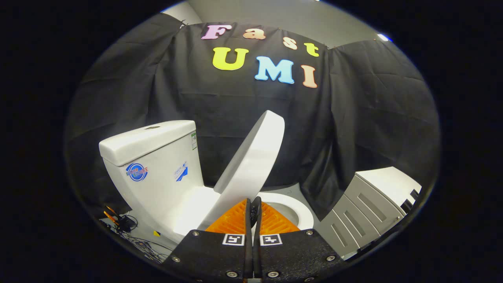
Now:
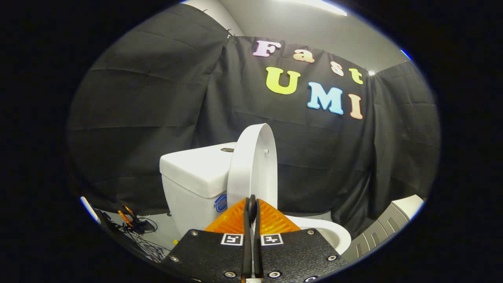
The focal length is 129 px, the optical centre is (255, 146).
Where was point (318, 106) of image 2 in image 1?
[266, 77]
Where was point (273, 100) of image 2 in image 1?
[220, 77]
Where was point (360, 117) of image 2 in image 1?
[315, 86]
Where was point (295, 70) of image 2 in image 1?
[243, 47]
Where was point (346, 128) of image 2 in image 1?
[299, 96]
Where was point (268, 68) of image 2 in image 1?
[215, 49]
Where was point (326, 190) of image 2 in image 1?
[287, 160]
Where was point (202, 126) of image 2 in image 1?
[153, 113]
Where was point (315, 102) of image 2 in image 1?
[263, 74]
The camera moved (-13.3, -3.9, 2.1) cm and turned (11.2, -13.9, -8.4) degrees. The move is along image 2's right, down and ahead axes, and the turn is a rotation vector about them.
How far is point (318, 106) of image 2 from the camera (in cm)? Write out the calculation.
In image 1: (266, 77)
Lens distortion: too large to triangulate
Depth by eye: about 97.8 cm
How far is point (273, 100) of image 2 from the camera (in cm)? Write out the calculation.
In image 1: (220, 77)
Lens distortion: too large to triangulate
Depth by eye: about 101.2 cm
